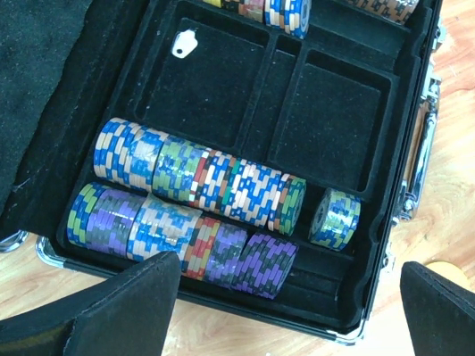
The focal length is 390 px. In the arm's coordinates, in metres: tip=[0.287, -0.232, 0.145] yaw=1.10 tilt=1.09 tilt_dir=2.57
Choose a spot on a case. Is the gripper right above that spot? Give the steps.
Case: at (304, 106)
Spot straight below the gripper: (263, 277)
Error right in the picture ≈ 0.029 m
Error up in the picture ≈ 0.132 m
Picture right, in the arm's axes = (cos(yaw), sin(yaw)) = (cos(1.10), sin(1.10)) = (0.454, 0.891)
Picture up, in the arm's axes = (-sin(yaw), cos(yaw)) = (-0.891, 0.454)
Move = error right × picture right + error up × picture up = 0.029 × (0.454, 0.891) + 0.132 × (-0.891, 0.454) = (-0.104, 0.086) m
Goal = tip + move = (0.287, -0.232) + (-0.104, 0.086) = (0.183, -0.146) m
Length of the move = √((-0.104)² + 0.086²) = 0.135 m
Lined up (within 0.02 m)? 0.135 ≥ 0.02, so no
